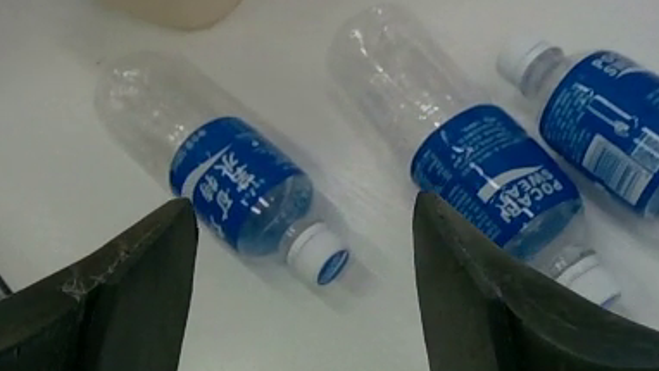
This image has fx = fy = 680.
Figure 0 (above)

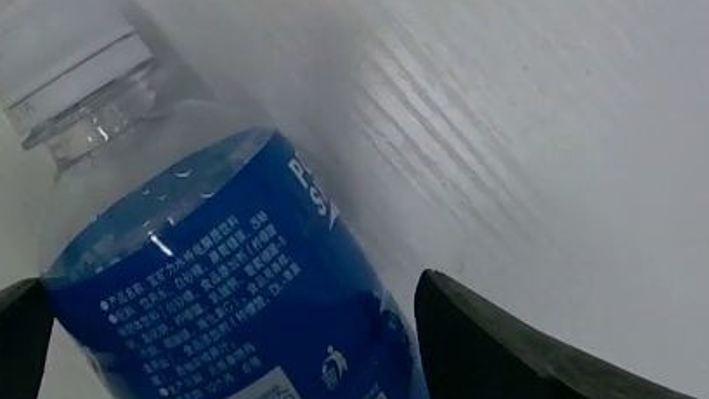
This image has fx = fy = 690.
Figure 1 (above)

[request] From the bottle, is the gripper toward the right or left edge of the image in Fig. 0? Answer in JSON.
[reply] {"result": "right"}
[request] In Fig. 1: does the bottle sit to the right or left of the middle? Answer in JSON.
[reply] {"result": "left"}
